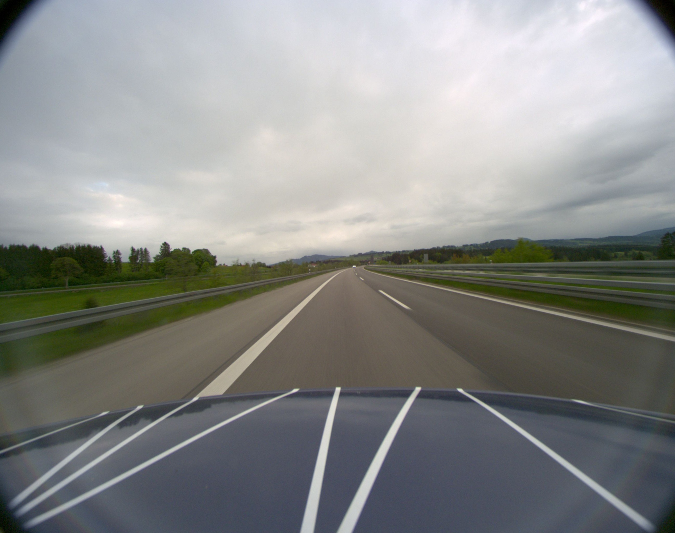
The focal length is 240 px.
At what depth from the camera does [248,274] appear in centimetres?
2834

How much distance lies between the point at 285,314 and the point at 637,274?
38.6 ft

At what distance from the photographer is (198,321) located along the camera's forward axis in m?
7.81

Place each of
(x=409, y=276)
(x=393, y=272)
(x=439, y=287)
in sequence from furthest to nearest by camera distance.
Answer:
(x=393, y=272), (x=409, y=276), (x=439, y=287)

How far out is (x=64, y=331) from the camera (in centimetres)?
463

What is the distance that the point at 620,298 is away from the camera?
591cm

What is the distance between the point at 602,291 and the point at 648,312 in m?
1.77

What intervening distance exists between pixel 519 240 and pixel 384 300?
44727mm

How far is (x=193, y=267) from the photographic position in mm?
27726

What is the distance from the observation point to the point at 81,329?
4.91m

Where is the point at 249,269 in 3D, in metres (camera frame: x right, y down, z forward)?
(-12.73, 0.03, 33.86)

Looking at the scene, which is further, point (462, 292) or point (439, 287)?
point (439, 287)

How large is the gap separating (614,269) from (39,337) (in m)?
15.9

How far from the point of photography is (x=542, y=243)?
42394mm

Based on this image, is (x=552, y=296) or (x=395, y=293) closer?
(x=552, y=296)

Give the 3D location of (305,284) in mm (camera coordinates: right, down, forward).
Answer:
(-3220, 1460, 23032)

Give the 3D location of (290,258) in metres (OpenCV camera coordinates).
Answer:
(-11.07, -2.53, 54.30)

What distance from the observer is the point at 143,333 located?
6297 mm

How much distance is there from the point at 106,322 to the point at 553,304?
40.5 ft

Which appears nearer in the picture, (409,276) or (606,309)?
(606,309)

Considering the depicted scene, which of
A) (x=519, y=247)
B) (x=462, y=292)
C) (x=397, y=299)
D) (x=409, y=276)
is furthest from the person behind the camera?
(x=519, y=247)

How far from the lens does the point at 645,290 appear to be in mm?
5548

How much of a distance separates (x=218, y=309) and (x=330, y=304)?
15.1 feet
